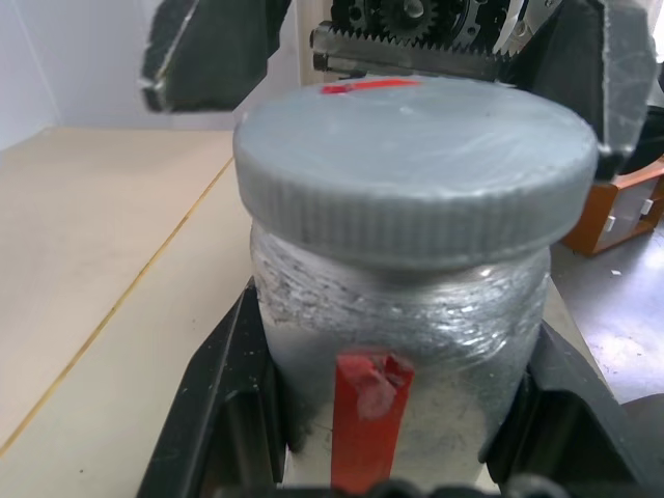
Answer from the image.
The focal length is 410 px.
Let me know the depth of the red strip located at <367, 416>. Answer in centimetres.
5.8 cm
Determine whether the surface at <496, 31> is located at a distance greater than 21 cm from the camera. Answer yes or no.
no
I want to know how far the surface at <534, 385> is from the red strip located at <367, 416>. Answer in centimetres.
2.5 cm
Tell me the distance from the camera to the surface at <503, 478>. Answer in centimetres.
6.9 cm
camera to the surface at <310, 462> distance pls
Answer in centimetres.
7.0 cm
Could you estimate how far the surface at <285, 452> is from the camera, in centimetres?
7.3 cm
